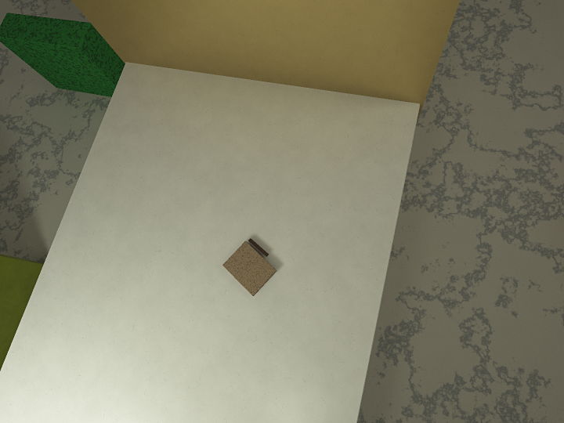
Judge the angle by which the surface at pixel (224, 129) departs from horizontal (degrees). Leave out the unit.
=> 0
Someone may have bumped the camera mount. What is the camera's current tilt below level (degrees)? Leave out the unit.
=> 72
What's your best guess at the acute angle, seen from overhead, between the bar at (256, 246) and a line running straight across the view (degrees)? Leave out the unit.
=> 42
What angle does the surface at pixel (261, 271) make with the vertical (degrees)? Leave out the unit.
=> 90
